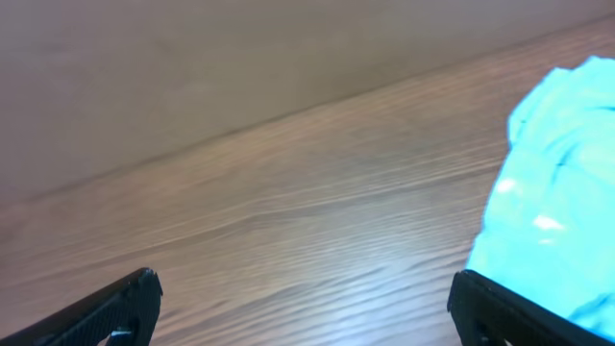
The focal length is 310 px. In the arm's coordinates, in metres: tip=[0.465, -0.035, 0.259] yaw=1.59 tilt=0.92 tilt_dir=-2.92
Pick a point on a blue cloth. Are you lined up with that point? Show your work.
Blue cloth: pixel (543, 251)
Spot straight below the gripper: (371, 315)
Gap right in the image: about 0.171 m
Gap up in the image: about 0.056 m
Image right, in the arm's axes = (cos(yaw), sin(yaw)) = (cos(1.59), sin(1.59)) = (-0.019, 1.000)
Image up, in the arm's axes = (-sin(yaw), cos(yaw)) = (-1.000, -0.019)
Move = gap right * image right + gap up * image up = 0.171 * (-0.019, 1.000) + 0.056 * (-1.000, -0.019) = (-0.059, 0.170) m
New position = tip + move = (0.465, -0.035) + (-0.059, 0.170) = (0.406, 0.135) m
Length of the move = sqrt((-0.059)^2 + 0.170^2) = 0.180 m
Lined up (within 0.02 m)? 0.180 >= 0.02, so no
